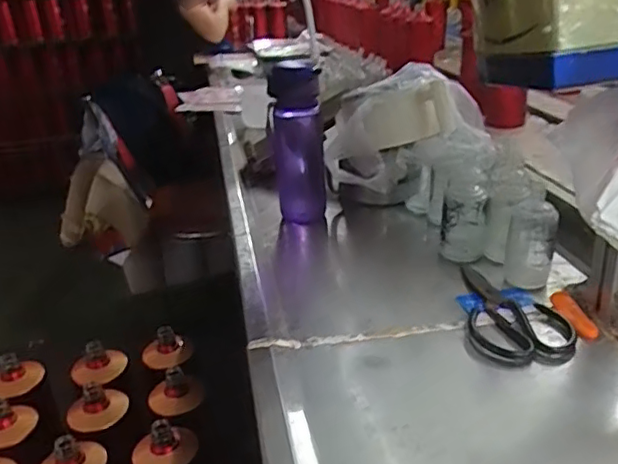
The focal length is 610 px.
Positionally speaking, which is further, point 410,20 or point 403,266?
point 410,20

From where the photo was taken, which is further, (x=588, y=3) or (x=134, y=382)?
(x=134, y=382)

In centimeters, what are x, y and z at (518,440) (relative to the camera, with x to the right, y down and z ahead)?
(22.5, 22.4, 65.3)

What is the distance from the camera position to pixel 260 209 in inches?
37.96

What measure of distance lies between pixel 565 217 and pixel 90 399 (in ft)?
2.11

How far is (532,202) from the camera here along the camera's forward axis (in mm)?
711

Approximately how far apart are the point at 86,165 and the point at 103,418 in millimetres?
845

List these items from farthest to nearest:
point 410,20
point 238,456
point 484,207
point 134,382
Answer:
1. point 410,20
2. point 134,382
3. point 484,207
4. point 238,456

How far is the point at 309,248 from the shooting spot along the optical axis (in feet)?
2.93

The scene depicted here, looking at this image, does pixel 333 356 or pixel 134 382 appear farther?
pixel 134 382

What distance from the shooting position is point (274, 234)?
87.5 centimetres

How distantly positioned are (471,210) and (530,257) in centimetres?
10.9

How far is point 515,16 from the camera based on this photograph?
513 millimetres

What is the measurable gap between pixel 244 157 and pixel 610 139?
753 mm

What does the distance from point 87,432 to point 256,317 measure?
0.30 meters

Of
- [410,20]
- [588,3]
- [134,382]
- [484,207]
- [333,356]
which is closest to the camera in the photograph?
[588,3]

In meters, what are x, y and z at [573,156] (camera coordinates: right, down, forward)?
(0.244, -0.070, 0.561)

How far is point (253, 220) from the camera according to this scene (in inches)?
36.38

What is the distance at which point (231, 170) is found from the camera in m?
1.16

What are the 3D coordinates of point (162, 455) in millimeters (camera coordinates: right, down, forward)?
(-175, 266, 724)

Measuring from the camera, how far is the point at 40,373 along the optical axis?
0.92 metres

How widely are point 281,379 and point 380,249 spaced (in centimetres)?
37.9

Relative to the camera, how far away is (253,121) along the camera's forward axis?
1405 millimetres
